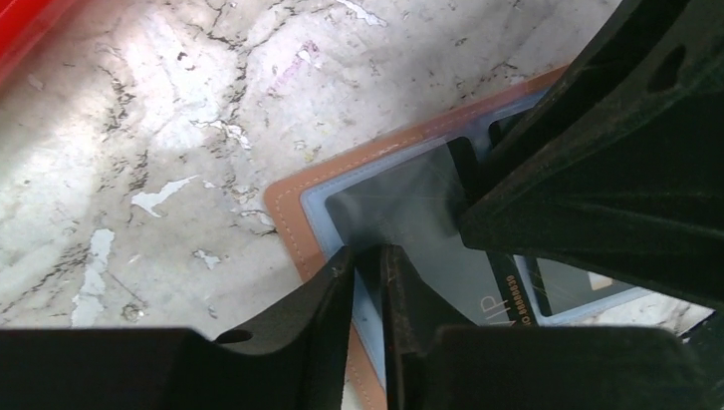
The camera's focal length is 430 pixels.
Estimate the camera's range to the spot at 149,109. The spot at 149,109 sits about 13.4 centimeters away.
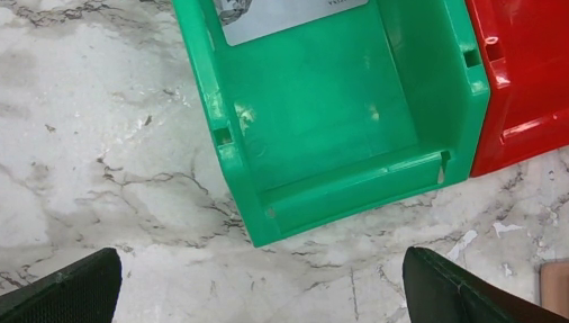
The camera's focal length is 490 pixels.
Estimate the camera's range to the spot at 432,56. The spot at 432,56 sits about 23.8 centimeters away.
